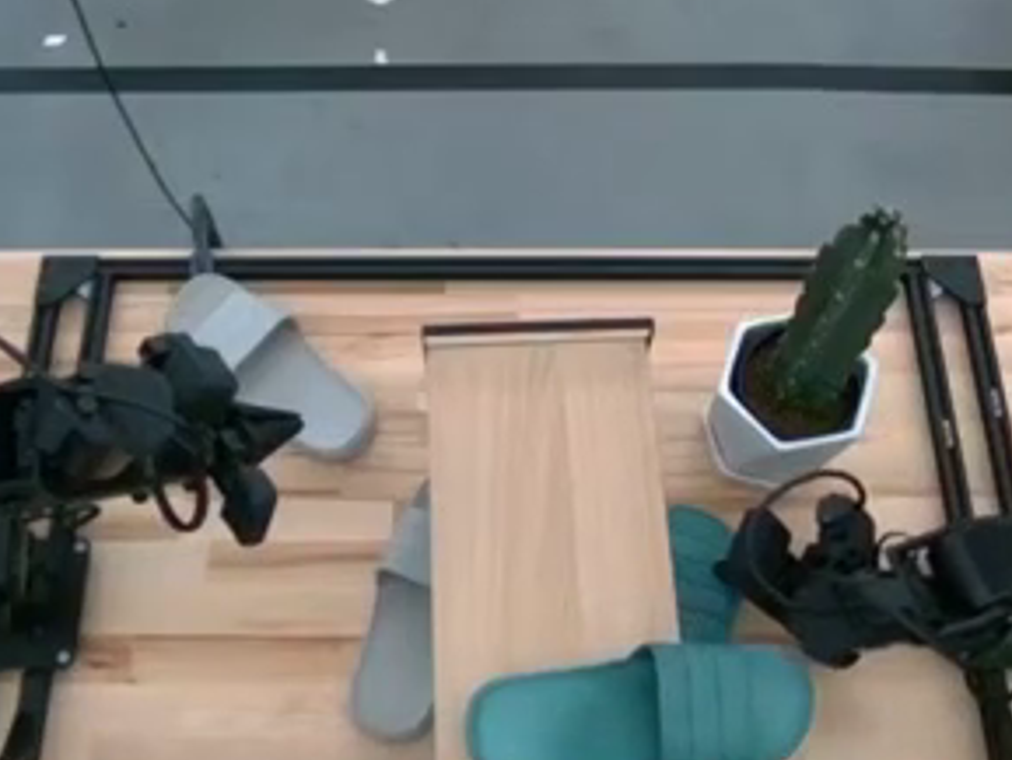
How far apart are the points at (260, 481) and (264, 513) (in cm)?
2.3
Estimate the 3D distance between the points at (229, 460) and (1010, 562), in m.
0.571
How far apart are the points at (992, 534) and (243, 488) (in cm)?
54.1
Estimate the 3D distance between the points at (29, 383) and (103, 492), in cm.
9.0
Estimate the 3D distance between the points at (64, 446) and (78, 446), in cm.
1.5
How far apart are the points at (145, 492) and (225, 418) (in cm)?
8.7
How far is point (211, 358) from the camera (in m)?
0.795
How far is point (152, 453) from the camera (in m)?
0.787
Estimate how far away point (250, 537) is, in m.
0.805
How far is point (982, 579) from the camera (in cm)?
81.1
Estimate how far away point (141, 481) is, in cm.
79.5
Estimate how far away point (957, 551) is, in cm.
82.6
